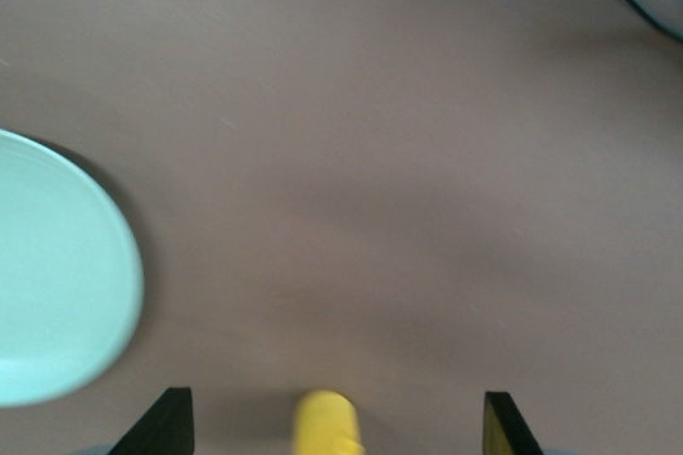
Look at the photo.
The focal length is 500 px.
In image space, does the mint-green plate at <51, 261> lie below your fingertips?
No.
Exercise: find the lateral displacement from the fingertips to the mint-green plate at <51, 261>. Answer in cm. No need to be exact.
22 cm left, roughly.
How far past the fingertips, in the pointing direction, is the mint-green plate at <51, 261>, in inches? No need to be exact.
About 8 in, forward only.
